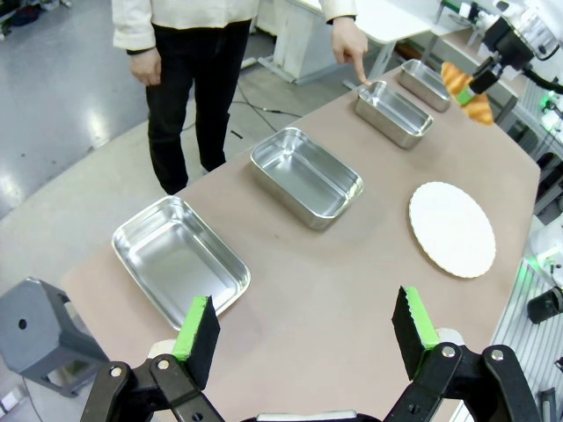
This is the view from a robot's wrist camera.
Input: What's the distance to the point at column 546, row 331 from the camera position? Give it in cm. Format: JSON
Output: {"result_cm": 66.5}
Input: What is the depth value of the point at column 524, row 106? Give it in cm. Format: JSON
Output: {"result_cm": 123.0}
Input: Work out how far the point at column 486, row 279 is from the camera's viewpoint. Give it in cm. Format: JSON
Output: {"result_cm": 55.3}
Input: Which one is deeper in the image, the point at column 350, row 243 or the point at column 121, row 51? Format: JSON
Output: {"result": "point at column 121, row 51"}
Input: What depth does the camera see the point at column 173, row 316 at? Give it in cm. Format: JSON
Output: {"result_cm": 41.7}
